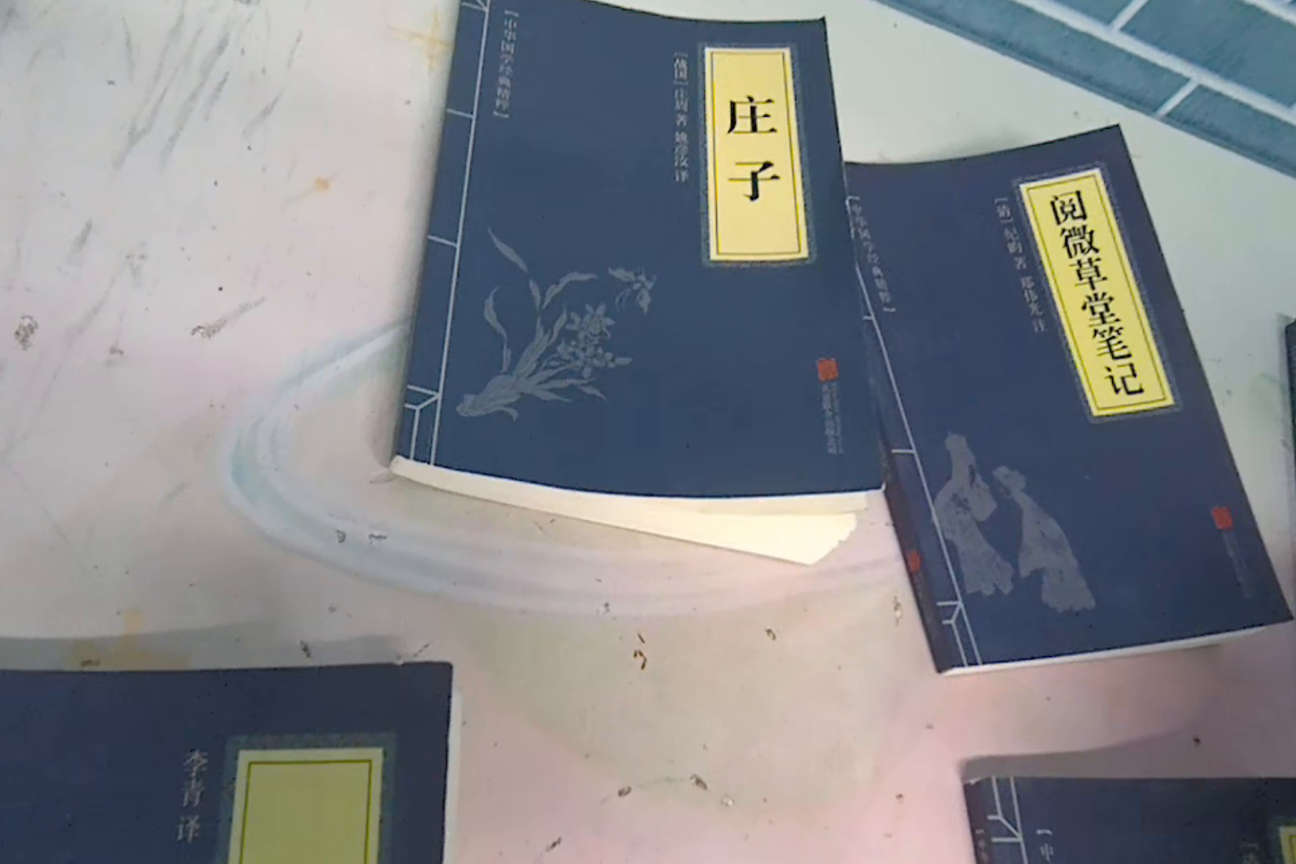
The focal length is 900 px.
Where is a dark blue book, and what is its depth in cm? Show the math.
Position in the image: (1076, 530)
Edges: (988, 155), (1112, 650)
Span in pixels = √((1112 - 988)² + (650 - 155)²) = 510 px
Actual span ≈ 17.8 cm
Distance = focal length · actual span / span in pixels = 900 · 17.8 / 510 = 31.4 cm
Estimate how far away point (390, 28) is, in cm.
30.1
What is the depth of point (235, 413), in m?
0.233
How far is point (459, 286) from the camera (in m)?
0.257
